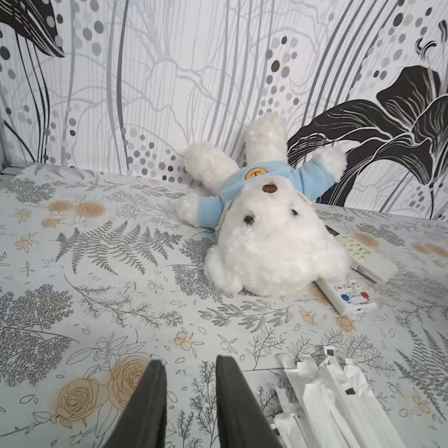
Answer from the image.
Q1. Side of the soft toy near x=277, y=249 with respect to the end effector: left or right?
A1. Right

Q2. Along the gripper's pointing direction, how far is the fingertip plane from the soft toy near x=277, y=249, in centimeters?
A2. About 14.8 cm

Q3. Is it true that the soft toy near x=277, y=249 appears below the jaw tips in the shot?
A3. No

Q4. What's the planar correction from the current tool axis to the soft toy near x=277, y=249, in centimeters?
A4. 8.7 cm right, then 4.3 cm down

